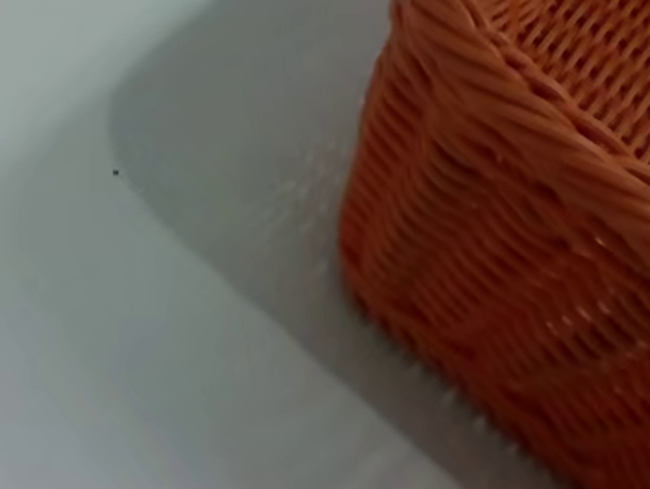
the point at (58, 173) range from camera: 266 mm
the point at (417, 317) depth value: 271 mm
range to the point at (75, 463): 231 mm
